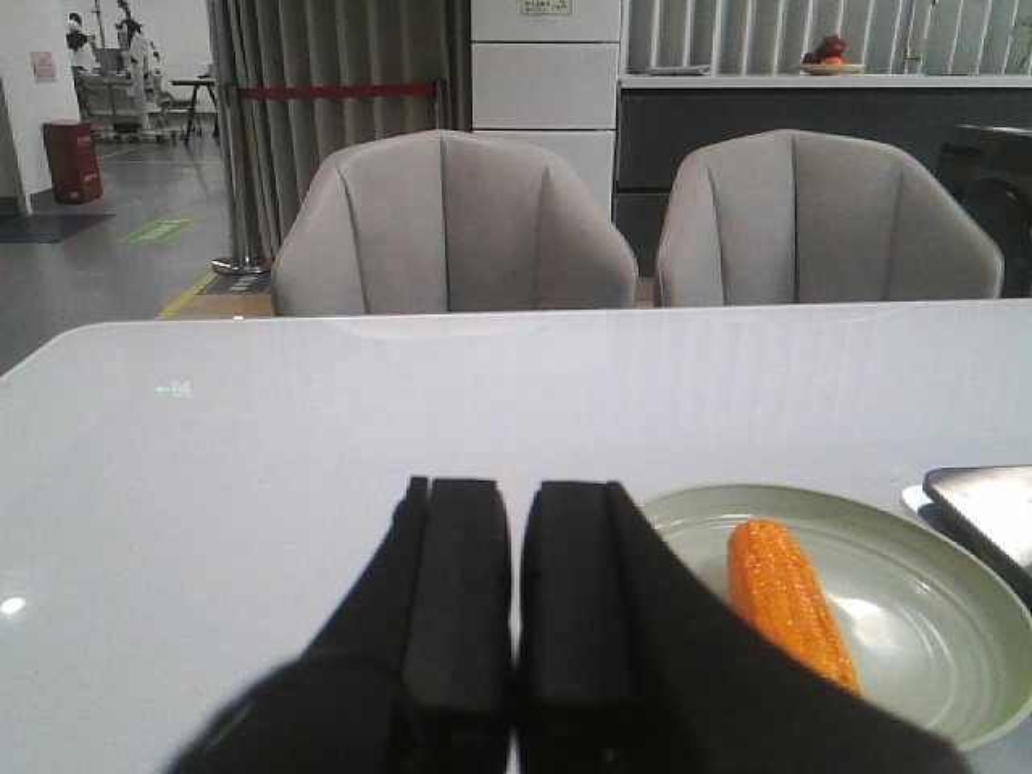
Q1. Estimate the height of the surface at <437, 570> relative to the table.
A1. Roughly 0.215 metres

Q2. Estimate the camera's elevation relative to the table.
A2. Roughly 0.271 metres

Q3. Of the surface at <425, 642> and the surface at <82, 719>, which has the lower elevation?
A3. The surface at <82, 719>

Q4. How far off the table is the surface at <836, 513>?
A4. Roughly 0.025 metres

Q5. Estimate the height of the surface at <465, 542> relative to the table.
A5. Roughly 0.215 metres

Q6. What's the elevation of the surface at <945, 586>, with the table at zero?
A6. Roughly 0.020 metres

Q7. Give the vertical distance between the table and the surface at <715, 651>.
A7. Roughly 0.219 metres

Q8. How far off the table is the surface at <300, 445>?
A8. Roughly 0.000 metres

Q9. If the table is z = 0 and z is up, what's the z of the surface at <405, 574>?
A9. Roughly 0.216 metres

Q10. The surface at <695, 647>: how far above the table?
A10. Roughly 0.219 metres

